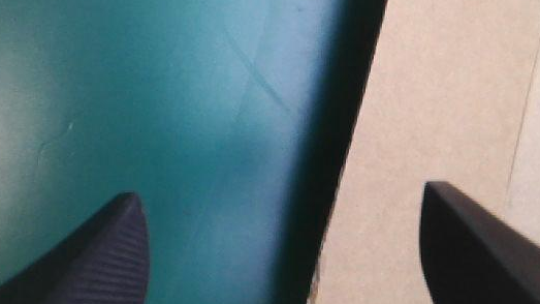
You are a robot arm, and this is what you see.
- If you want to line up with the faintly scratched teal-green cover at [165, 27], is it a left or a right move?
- left
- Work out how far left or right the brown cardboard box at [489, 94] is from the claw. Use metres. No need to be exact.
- right by 0.10 m
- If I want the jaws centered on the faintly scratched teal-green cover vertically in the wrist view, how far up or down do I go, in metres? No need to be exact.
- up by 0.02 m
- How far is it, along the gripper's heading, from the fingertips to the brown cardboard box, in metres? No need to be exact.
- 0.13 m
